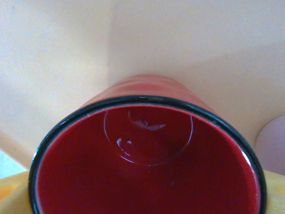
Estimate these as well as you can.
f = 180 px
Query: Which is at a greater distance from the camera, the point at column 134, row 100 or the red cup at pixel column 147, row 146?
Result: the red cup at pixel column 147, row 146
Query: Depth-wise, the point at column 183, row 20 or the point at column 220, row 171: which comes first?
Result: the point at column 220, row 171
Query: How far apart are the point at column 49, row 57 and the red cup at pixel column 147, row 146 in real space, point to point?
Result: 4.2 inches
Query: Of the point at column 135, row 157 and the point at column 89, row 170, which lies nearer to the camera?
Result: the point at column 89, row 170
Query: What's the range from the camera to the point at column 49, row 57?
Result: 5.5 inches
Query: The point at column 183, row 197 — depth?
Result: 4.2 inches
